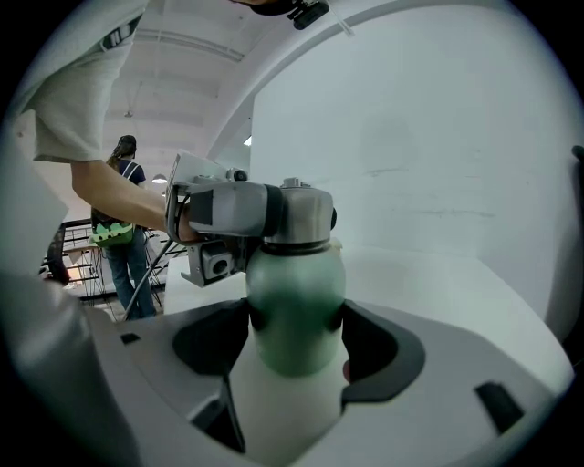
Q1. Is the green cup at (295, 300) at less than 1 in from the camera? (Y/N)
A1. N

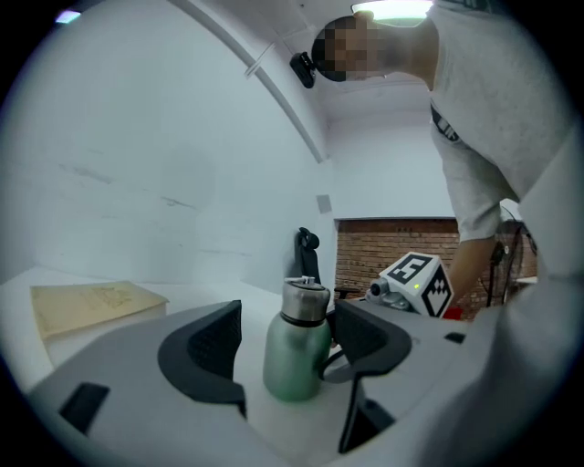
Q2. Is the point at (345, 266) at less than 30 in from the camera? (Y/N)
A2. N

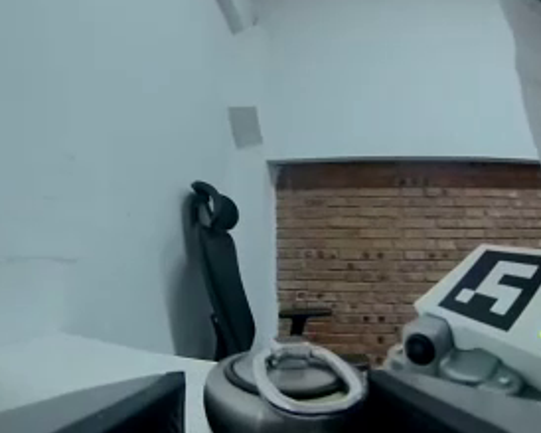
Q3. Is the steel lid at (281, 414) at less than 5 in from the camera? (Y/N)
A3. Y

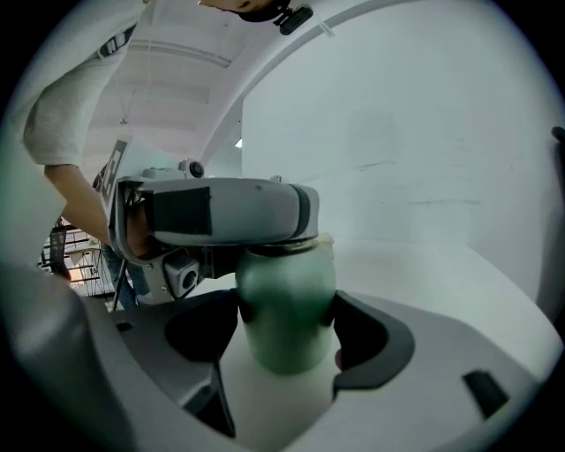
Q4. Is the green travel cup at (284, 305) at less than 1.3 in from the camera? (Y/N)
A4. N

